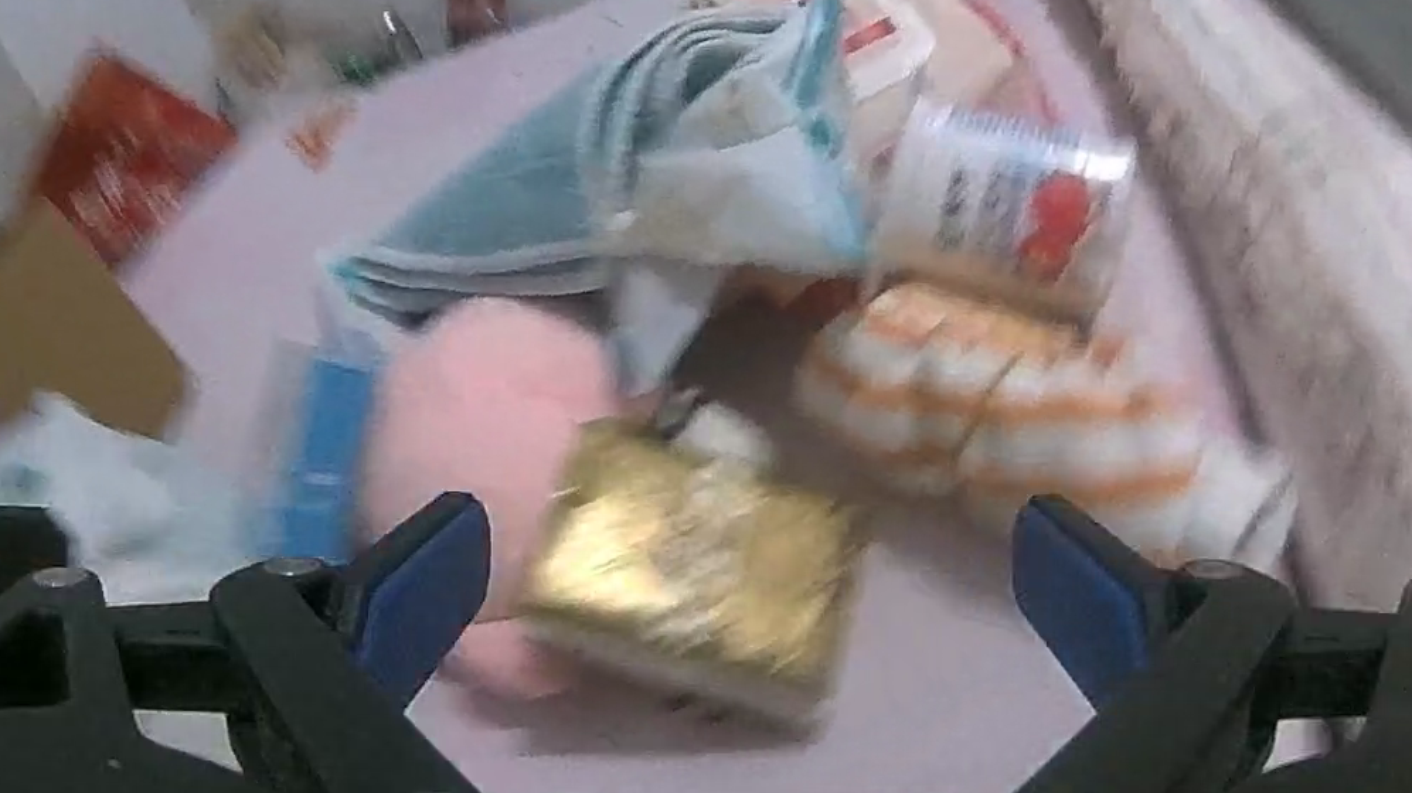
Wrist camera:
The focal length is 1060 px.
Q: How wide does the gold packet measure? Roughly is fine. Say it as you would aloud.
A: Seven centimetres.
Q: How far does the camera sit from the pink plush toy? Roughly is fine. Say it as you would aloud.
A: Twenty-six centimetres.
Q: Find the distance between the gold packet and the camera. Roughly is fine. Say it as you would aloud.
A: Twenty-three centimetres.
